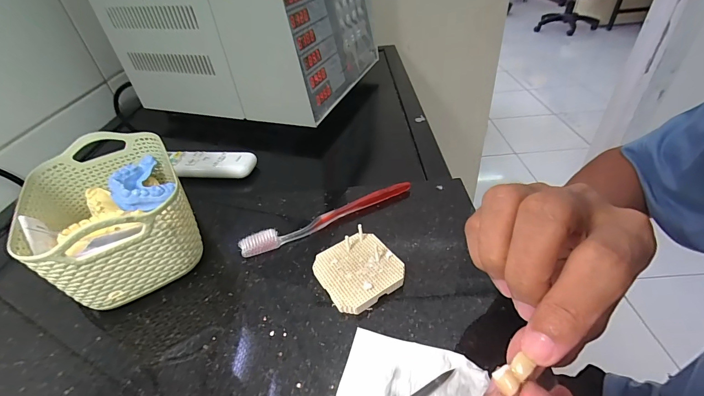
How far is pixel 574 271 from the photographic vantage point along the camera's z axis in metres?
0.12

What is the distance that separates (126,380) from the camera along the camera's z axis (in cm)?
23.5

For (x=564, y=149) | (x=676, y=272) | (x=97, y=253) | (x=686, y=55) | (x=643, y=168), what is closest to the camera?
(x=97, y=253)

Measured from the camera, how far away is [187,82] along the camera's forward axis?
526 mm

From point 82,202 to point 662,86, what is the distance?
1.59 meters

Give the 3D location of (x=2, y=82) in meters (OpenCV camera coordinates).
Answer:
(-0.637, -0.210, 0.596)

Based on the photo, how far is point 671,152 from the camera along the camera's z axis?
0.954 ft

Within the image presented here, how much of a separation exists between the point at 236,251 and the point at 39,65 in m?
0.62

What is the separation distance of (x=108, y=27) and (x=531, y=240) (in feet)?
2.16

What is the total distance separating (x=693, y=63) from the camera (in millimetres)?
1058

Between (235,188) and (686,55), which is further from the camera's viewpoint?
(686,55)

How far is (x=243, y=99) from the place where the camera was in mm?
504

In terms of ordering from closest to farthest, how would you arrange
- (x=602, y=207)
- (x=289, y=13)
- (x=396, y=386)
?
(x=602, y=207), (x=396, y=386), (x=289, y=13)

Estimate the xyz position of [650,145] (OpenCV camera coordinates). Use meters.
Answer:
(0.285, -0.050, 0.308)

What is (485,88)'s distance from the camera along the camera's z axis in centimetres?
125.3

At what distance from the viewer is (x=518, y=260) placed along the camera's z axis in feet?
0.43

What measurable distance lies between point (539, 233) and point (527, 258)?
0.035 ft

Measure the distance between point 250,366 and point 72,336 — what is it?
15.7 cm

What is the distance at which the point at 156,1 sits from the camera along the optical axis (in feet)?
1.50

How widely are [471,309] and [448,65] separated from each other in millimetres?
1043

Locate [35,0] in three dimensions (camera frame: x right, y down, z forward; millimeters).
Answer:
(-538, -336, 556)

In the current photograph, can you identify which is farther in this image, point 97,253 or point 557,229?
point 97,253

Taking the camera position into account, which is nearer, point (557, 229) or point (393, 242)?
point (557, 229)
